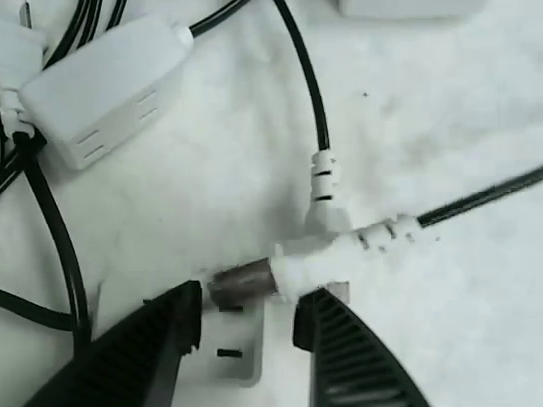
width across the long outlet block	1.2 inches
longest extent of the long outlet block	2.2 inches
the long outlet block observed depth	5.1 inches
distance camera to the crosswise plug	5.0 inches
